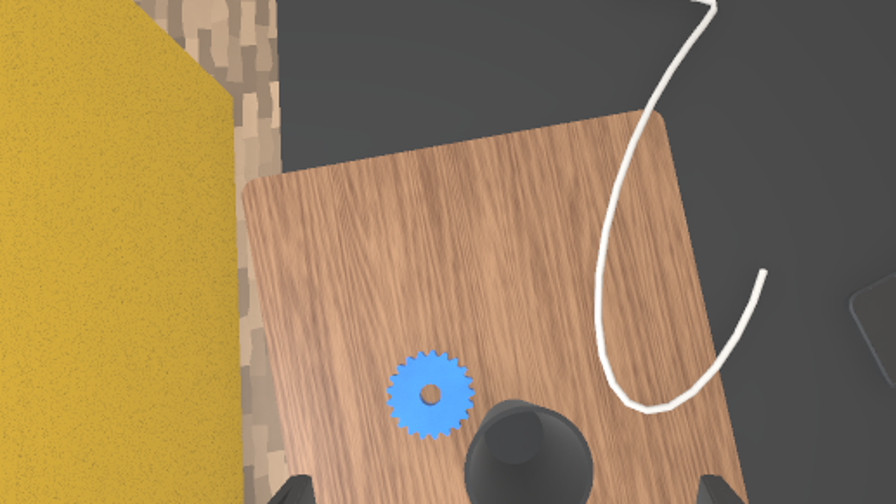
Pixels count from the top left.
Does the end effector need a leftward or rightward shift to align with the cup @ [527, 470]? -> Right.
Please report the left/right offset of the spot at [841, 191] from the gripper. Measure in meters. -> 0.252 m right.
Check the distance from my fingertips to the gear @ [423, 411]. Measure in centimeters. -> About 26.5 cm.
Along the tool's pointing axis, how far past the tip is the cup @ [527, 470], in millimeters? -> About 202 mm.
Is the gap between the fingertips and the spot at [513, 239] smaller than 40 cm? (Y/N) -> Y.
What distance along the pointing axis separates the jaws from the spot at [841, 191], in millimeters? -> About 323 mm.
